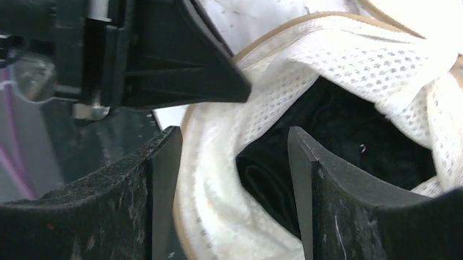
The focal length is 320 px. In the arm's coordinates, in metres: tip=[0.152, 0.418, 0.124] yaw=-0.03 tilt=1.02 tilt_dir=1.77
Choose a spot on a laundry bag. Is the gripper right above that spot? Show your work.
Laundry bag: pixel (445, 58)
Spot straight below the gripper: (267, 131)
Gap right in the picture ≈ 0.096 m
Gap up in the picture ≈ 0.034 m
Picture right, in the arm's axes = (cos(yaw), sin(yaw)) = (cos(-0.03), sin(-0.03)) = (1.000, -0.030)
Picture up, in the arm's axes = (-sin(yaw), cos(yaw)) = (0.030, 1.000)
Move = gap right · picture right + gap up · picture up = 0.096 · (1.000, -0.030) + 0.034 · (0.030, 1.000) = (0.097, 0.031) m
Target = tip + move = (0.152, 0.418) + (0.097, 0.031) = (0.249, 0.449) m
Distance to move = √(0.097² + 0.031²) = 0.102 m
Lined up (within 0.02 m)? 0.102 ≥ 0.02, so no
